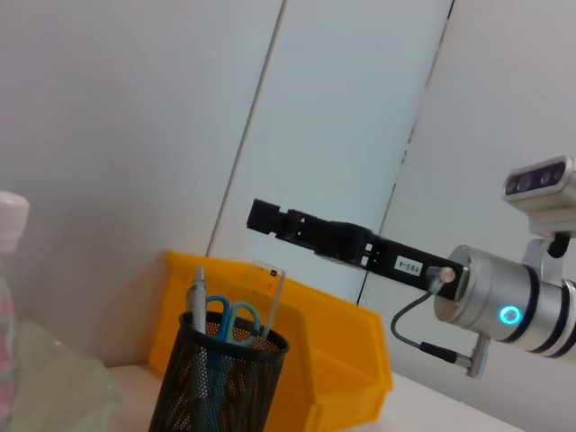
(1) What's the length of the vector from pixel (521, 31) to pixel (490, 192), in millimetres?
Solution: 250 mm.
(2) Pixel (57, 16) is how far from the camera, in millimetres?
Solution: 421 mm.
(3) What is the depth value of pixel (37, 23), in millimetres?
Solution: 412 mm.
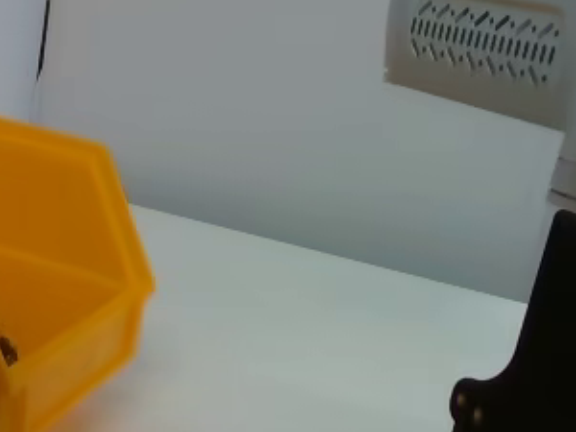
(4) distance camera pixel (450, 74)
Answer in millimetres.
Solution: 355 mm.
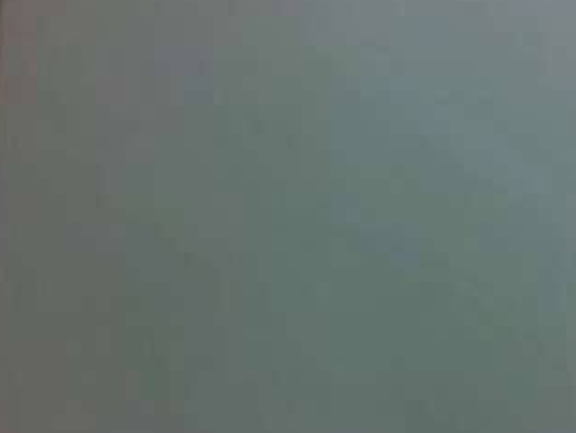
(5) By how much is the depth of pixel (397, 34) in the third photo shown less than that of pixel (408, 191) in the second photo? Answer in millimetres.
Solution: 415 mm.
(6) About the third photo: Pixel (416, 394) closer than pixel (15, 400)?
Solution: No.
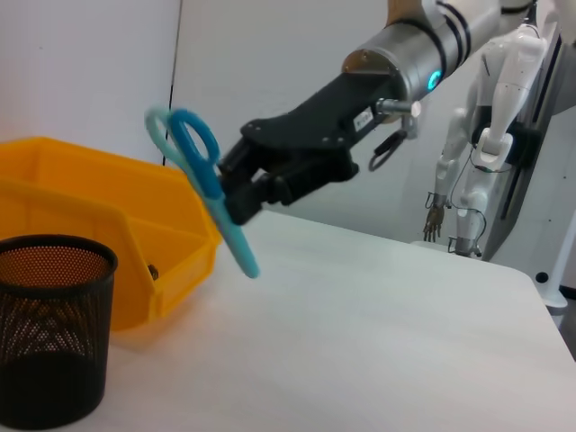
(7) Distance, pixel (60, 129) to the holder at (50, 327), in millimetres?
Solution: 343 mm.
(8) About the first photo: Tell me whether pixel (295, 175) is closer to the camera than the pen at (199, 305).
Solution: No.
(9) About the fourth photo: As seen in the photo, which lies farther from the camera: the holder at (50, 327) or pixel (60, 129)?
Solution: Pixel (60, 129).
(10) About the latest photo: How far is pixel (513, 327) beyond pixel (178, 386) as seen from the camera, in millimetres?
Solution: 199 mm.
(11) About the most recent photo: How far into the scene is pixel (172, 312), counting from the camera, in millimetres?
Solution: 523 mm.
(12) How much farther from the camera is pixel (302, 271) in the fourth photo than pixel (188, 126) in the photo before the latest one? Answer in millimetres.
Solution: 261 mm.
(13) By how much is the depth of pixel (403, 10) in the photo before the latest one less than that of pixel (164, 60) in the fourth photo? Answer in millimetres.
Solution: 363 mm.
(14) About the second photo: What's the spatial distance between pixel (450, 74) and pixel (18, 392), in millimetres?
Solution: 195 mm.
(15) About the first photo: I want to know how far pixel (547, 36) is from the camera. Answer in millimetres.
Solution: 825 mm.
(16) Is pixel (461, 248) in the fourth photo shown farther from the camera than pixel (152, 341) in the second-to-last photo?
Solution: Yes.
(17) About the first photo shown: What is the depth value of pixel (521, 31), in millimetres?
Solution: 844 mm.
